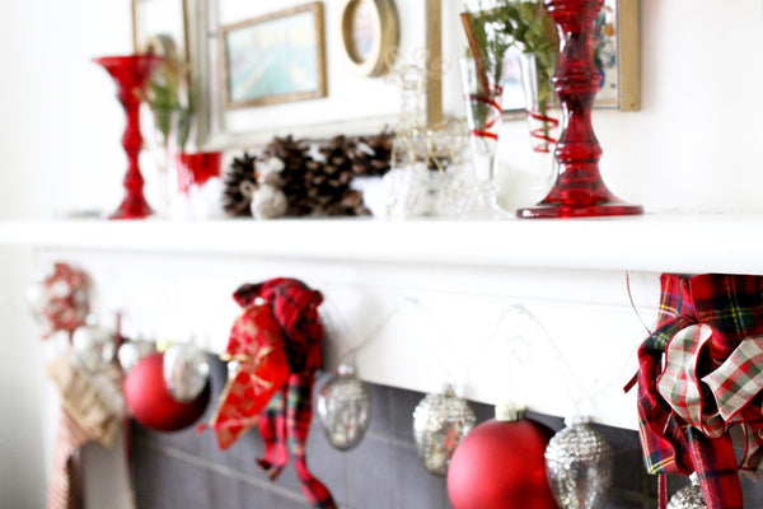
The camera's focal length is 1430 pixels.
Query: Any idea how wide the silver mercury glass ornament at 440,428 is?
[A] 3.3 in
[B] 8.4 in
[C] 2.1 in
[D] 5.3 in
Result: C
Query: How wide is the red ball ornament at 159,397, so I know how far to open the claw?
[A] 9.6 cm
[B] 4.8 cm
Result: A
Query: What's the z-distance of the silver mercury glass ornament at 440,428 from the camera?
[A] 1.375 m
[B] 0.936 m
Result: A
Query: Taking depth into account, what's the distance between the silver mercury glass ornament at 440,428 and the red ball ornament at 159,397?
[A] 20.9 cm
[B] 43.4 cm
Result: B
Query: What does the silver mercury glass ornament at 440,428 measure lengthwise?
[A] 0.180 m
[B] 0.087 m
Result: B
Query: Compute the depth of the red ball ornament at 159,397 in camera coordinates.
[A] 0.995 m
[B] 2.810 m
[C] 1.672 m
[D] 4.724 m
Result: C
